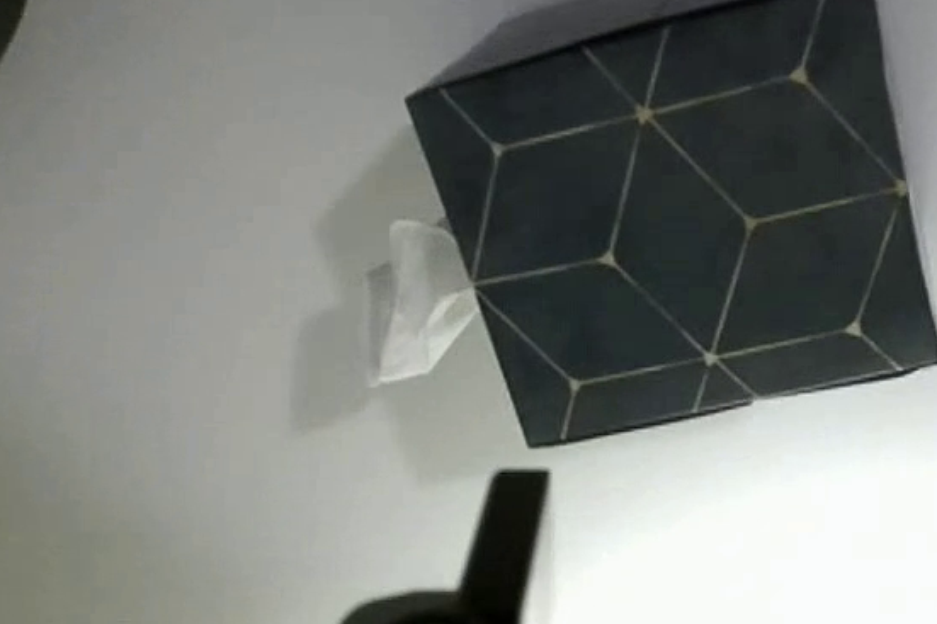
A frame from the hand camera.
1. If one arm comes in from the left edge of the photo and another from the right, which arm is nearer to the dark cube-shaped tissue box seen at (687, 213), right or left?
right
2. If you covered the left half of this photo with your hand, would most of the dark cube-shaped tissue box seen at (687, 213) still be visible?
yes
